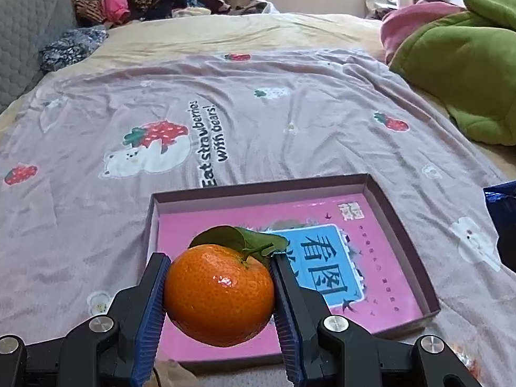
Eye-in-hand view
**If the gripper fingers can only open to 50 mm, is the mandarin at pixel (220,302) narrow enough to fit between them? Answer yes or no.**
yes

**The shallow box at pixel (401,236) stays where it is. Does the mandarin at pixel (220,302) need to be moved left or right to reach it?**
right

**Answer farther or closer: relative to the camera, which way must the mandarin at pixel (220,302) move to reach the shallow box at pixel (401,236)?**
farther

